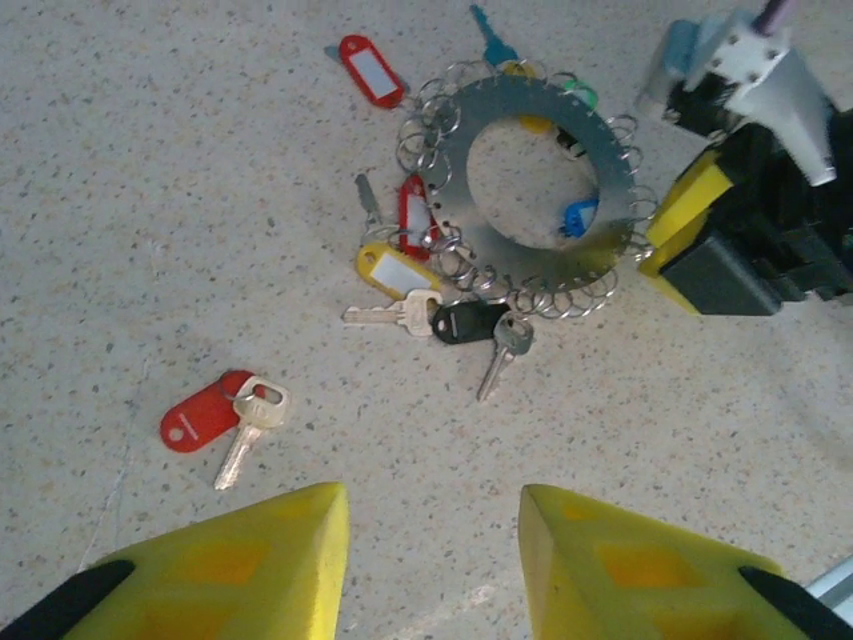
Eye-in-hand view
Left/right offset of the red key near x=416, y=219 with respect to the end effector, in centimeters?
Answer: 1 left
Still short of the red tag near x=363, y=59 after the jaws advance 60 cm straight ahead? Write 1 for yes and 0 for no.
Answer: 0
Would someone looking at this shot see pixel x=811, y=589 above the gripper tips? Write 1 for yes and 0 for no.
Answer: 0
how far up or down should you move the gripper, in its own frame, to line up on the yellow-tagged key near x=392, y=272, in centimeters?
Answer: 3 down
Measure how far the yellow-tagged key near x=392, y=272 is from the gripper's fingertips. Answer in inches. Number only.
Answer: 8
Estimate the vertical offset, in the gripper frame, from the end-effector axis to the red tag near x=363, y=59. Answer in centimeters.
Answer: 7 up
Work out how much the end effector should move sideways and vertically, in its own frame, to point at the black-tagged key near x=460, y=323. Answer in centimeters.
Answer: 1 right, 6 down
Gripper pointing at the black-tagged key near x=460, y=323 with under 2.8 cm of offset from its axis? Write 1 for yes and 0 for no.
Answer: 0
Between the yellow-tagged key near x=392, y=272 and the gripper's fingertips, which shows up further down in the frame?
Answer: the gripper's fingertips
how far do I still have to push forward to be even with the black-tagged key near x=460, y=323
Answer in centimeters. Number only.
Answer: 18
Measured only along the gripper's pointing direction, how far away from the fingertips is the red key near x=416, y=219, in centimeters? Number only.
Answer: 21
